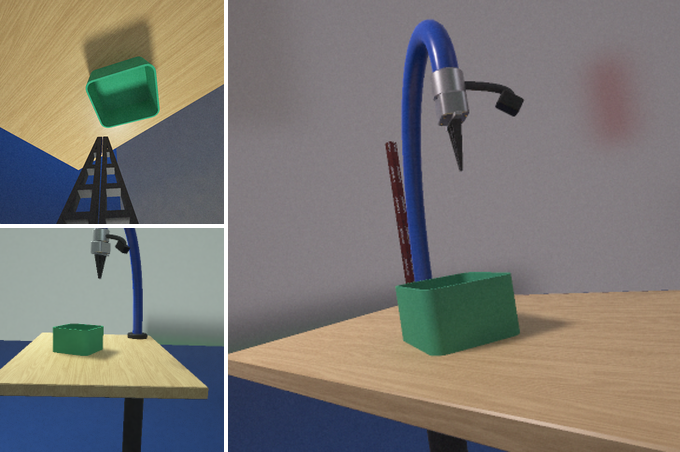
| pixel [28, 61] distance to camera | 309mm |
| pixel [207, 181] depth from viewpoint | 496mm |
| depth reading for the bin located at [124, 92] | 361mm |
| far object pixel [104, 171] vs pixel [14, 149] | pixel [14, 149] |
